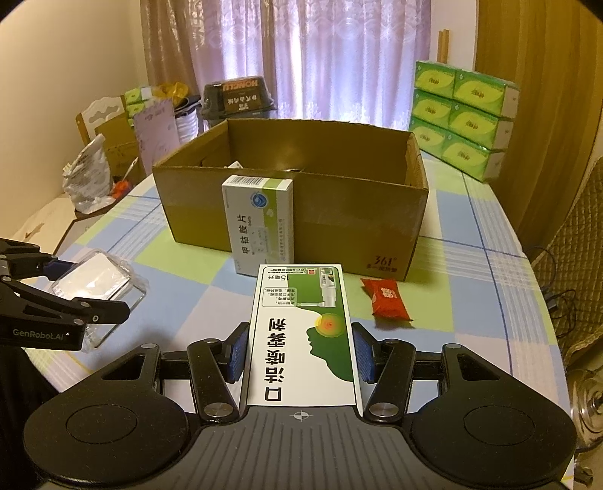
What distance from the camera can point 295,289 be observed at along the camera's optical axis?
0.495ft

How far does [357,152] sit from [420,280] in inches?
9.33

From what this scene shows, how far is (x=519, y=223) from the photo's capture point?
74.9 centimetres

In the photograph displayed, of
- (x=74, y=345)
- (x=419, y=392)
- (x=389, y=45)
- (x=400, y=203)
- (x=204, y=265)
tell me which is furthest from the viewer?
(x=389, y=45)

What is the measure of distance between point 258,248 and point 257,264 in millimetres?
24

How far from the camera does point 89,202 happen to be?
3.116 ft

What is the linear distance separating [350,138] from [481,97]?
34.3 cm

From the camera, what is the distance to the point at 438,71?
501 mm

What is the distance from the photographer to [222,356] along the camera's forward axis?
0.297ft

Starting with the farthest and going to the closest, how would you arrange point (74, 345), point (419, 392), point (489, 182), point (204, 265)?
point (489, 182)
point (204, 265)
point (419, 392)
point (74, 345)

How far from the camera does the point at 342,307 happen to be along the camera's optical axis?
0.14 m

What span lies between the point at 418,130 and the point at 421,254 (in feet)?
1.51

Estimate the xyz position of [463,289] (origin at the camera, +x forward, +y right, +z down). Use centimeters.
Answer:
(31.6, 20.6, 3.6)

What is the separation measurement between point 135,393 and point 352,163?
0.46 metres

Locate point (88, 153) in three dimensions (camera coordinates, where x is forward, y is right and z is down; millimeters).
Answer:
(894, -919, -464)

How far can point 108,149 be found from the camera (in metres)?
1.03

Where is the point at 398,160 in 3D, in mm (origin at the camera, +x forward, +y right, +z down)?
(423, 159, -165)

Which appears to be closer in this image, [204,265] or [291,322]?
[291,322]

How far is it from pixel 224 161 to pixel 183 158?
0.422ft

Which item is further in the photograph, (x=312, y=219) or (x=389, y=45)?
(x=389, y=45)

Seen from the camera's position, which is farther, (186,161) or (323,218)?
(186,161)

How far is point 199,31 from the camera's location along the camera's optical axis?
1222mm

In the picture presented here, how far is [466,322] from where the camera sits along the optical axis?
0.912 ft
